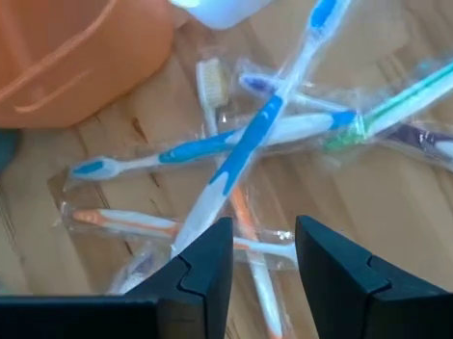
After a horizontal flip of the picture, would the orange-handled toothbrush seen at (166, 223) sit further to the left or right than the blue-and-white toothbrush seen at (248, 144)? Right.
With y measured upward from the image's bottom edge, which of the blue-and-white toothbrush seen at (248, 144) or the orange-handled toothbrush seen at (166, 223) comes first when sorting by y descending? The blue-and-white toothbrush.
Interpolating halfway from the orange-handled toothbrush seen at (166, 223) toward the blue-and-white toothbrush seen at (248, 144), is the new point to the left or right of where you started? Right.
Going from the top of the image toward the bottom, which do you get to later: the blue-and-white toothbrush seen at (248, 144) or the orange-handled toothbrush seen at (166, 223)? The orange-handled toothbrush.
